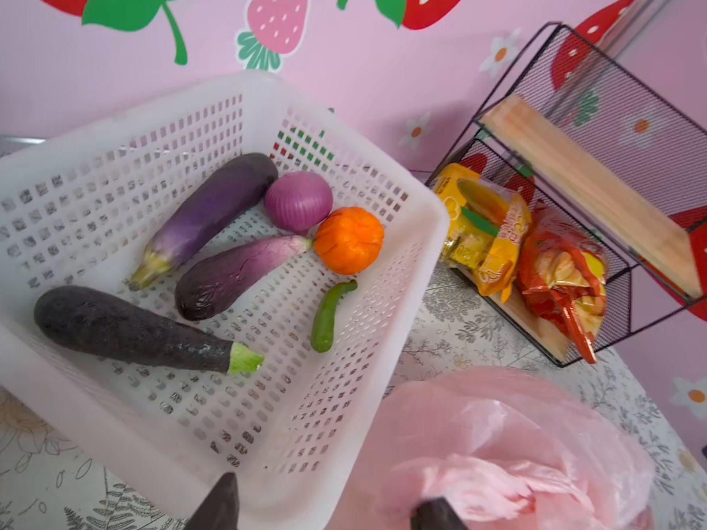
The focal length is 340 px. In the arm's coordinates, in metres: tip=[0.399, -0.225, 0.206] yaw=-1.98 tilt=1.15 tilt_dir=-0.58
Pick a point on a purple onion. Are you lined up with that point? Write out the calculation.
Purple onion: at (297, 198)
Spot straight below the gripper: (256, 529)
Gap right in the image ~ 0.018 m
Gap up in the image ~ 0.270 m
Image right, in the arm's axes = (cos(yaw), sin(yaw)) = (cos(-1.98), sin(-1.98)) = (-0.398, -0.917)
Image up, in the arm's axes = (-sin(yaw), cos(yaw)) = (0.917, -0.398)
Move = gap right * image right + gap up * image up = 0.018 * (-0.398, -0.917) + 0.270 * (0.917, -0.398) = (0.240, -0.124) m
New position = tip + move = (0.399, -0.225) + (0.240, -0.124) = (0.639, -0.349) m
Length of the move = sqrt(0.240**2 + (-0.124)**2) = 0.270 m
Lined up (within 0.02 m)? 0.270 >= 0.02, so no
